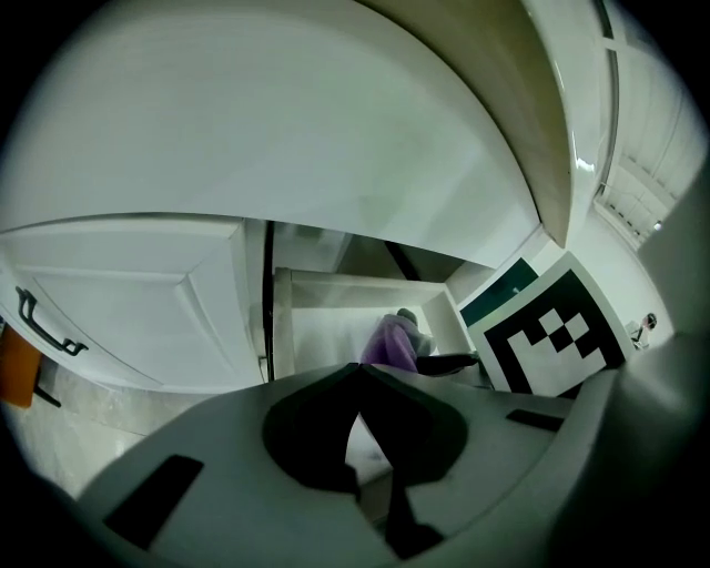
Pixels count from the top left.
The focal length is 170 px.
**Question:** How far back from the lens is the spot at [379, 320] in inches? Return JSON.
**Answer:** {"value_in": 9.2}

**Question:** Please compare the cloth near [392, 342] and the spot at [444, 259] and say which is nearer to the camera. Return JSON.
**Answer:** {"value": "cloth near [392, 342]"}

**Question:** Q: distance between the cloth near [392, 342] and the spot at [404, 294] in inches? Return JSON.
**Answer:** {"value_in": 3.6}

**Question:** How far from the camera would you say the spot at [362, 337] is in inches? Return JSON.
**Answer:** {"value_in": 8.2}

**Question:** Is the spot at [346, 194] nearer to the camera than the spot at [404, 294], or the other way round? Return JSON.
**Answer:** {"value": "spot at [346, 194]"}

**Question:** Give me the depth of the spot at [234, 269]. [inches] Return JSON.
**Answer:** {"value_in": 3.0}

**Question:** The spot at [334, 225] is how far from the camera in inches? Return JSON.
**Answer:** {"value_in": 3.1}

